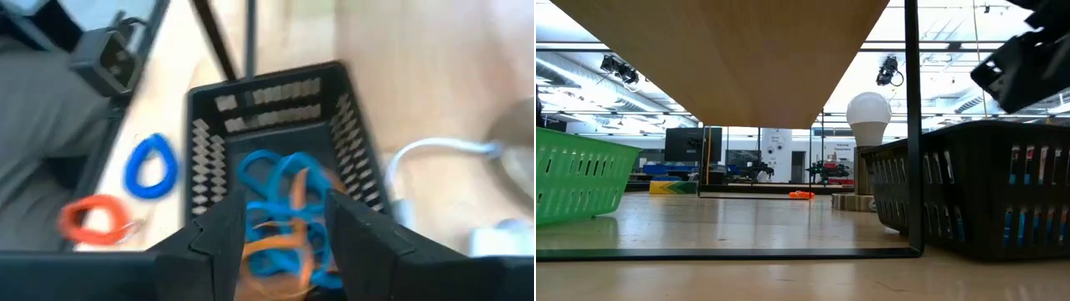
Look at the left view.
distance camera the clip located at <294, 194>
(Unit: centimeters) 18 cm
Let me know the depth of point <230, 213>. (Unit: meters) 0.08 m
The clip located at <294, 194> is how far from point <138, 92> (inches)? 8 in
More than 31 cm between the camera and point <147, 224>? no
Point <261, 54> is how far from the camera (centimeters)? 27 cm
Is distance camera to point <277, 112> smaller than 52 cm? yes
